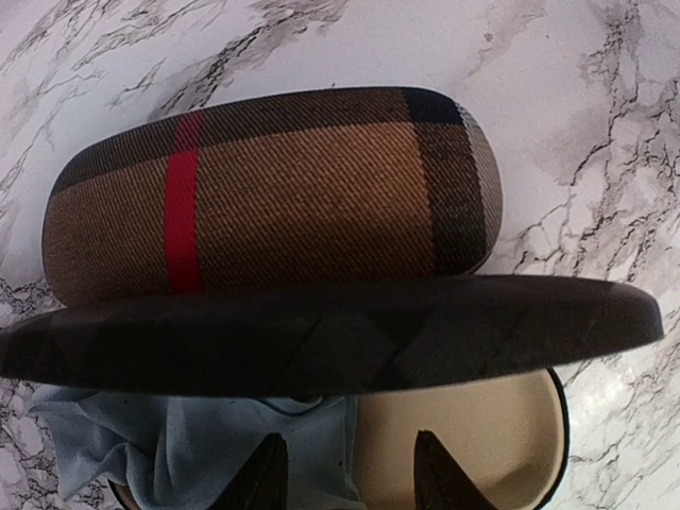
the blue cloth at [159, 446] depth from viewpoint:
10.0 centimetres
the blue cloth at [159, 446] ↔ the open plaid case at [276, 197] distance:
9.2 centimetres
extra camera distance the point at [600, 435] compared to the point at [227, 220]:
2.2 centimetres
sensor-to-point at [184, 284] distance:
8.7 centimetres
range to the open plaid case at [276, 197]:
8.7 centimetres
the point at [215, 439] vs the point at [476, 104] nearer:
the point at [215, 439]
